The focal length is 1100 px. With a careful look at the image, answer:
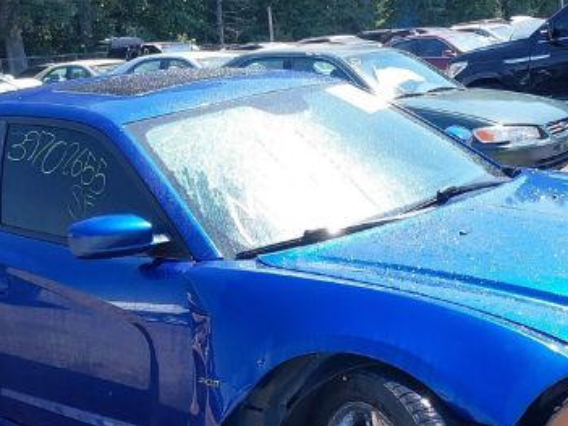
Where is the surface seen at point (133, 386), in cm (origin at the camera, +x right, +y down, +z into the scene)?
(-52, 60, 382)

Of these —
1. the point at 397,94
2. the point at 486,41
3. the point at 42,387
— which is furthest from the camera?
the point at 486,41

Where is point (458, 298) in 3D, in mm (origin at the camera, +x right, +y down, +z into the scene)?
(491, 241, 3067)

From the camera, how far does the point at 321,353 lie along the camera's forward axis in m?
3.22

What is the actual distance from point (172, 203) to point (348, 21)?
4048 centimetres

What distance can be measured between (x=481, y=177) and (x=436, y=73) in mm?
7717

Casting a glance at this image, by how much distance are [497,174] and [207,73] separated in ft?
4.44

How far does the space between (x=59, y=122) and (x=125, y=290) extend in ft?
2.95

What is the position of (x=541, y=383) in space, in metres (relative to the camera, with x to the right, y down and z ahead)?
(0.66, 0.44, 2.78)

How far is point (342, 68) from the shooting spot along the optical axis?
11410 millimetres

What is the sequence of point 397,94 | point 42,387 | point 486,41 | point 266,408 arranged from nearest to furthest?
1. point 266,408
2. point 42,387
3. point 397,94
4. point 486,41

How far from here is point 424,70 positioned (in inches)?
472

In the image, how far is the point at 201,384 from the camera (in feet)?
11.6

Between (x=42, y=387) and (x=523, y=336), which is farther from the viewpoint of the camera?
(x=42, y=387)

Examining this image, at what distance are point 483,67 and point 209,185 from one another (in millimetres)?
10698

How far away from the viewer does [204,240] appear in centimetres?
370

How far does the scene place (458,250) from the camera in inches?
138

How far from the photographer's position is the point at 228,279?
3514 mm

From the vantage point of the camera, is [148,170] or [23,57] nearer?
[148,170]

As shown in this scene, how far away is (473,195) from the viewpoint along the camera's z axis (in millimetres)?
4217

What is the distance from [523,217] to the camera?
3.84 metres

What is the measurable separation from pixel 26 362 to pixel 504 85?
10.6m

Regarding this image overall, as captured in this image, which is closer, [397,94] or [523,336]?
[523,336]
